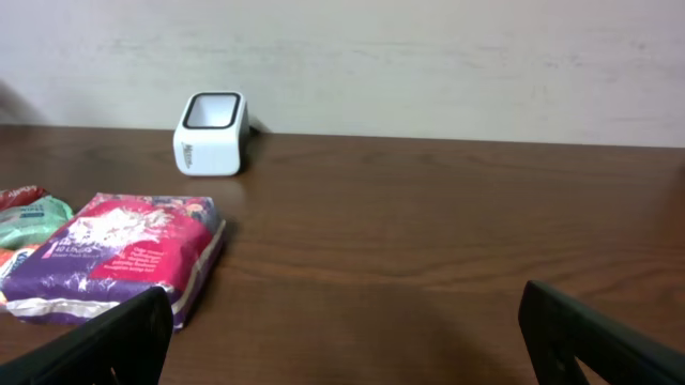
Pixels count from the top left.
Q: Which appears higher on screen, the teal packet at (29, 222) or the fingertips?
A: The teal packet at (29, 222) is higher in the picture.
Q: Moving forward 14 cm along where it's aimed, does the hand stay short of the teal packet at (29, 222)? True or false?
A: True.
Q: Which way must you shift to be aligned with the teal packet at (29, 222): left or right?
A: Left, I think.
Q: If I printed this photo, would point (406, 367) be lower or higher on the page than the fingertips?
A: In the photo, point (406, 367) appears lower than the fingertips.
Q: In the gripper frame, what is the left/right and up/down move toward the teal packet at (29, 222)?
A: It's 30.2 cm left and 9.6 cm down in the gripper's frame.
